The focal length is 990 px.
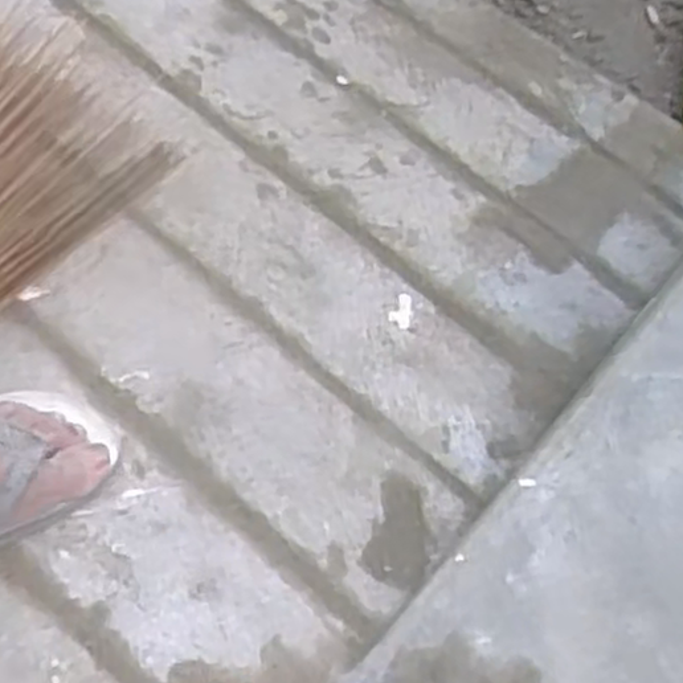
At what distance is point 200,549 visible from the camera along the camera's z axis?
653 mm

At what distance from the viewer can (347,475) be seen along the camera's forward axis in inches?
27.63

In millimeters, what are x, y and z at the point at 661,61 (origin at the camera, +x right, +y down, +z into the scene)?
(321, -281, 995)

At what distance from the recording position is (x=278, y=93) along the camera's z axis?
88.6 cm

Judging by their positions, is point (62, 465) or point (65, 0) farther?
point (65, 0)

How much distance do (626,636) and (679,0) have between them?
2.268 ft

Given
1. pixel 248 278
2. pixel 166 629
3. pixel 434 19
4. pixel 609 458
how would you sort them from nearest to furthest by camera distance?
pixel 166 629
pixel 609 458
pixel 248 278
pixel 434 19

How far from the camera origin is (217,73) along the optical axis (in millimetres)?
885

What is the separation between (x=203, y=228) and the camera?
78.8 centimetres

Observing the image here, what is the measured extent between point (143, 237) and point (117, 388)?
13.2 centimetres

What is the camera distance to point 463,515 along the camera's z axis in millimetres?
703

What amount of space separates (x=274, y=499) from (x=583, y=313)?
12.13 inches

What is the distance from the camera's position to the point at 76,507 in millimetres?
648

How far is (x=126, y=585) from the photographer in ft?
2.07

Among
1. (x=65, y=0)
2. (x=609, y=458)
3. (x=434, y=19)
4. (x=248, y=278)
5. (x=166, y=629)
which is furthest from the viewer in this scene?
(x=434, y=19)

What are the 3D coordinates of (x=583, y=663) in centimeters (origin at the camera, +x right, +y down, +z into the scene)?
(15.4, 20.6, 63.1)

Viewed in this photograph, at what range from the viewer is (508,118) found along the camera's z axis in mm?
928

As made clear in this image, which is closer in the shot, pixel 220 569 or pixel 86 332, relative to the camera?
pixel 220 569

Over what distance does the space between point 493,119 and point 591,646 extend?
19.42 inches

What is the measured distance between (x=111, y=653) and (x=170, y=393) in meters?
0.19

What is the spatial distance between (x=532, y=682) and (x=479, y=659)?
0.04m

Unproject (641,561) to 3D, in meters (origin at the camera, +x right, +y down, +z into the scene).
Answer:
(0.201, 0.148, 0.662)

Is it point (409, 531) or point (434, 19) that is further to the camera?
point (434, 19)
